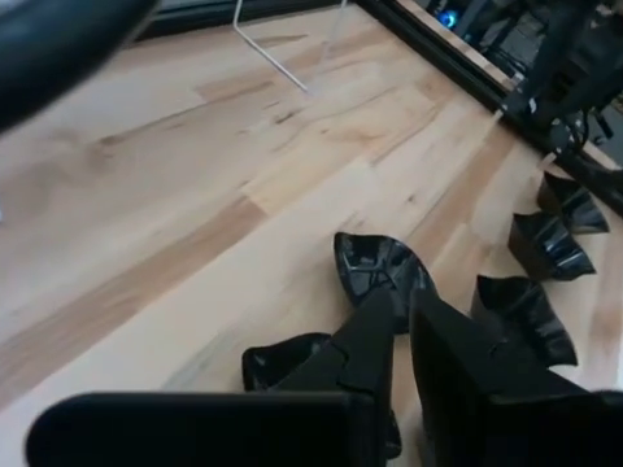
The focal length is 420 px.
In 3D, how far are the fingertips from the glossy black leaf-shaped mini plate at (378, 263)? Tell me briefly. Straight-line range from the fingertips to the glossy black leaf-shaped mini plate at (378, 263): 21.6 centimetres.
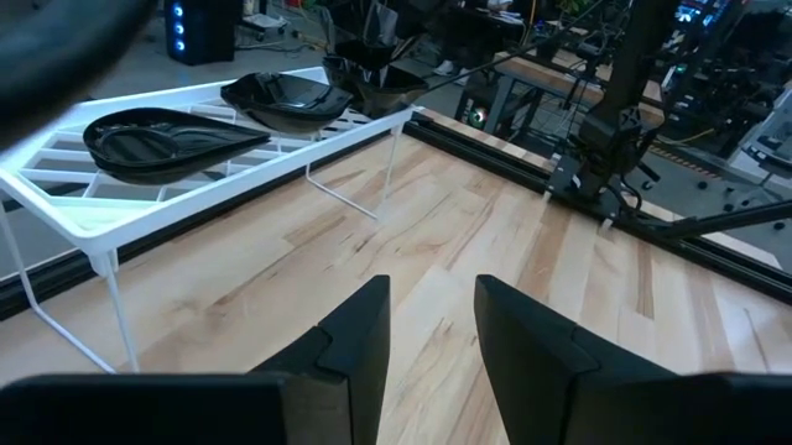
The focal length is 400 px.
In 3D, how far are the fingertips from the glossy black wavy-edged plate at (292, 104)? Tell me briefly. Straight-line range from the fingertips to the glossy black wavy-edged plate at (292, 104): 28.2 centimetres.
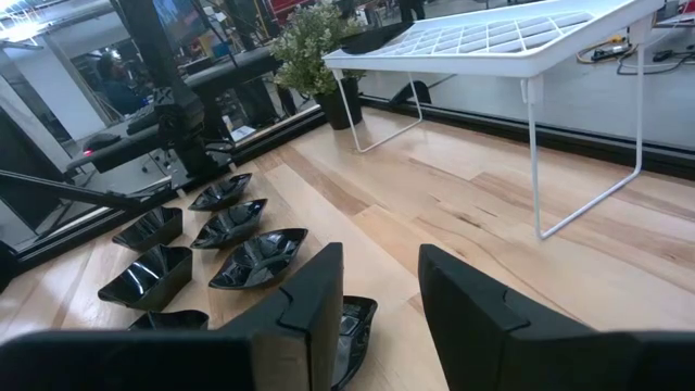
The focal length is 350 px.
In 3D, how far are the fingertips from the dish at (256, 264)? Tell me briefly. Straight-line range from the fingertips to the dish at (256, 264): 27.9 centimetres.
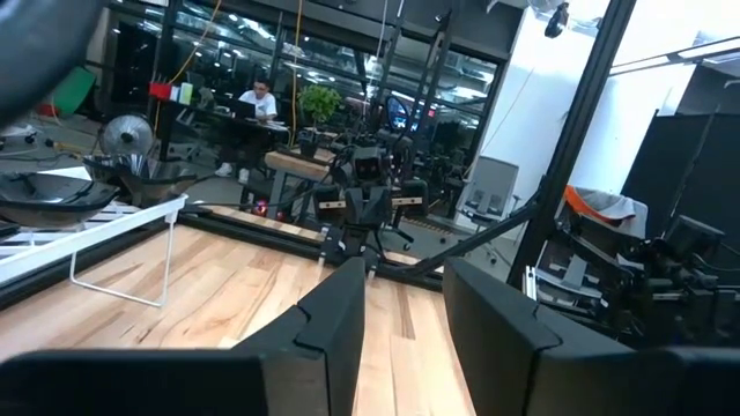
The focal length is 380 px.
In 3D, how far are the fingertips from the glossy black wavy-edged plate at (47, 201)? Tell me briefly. Straight-line range from the fingertips to the glossy black wavy-edged plate at (47, 201): 35.1 centimetres.
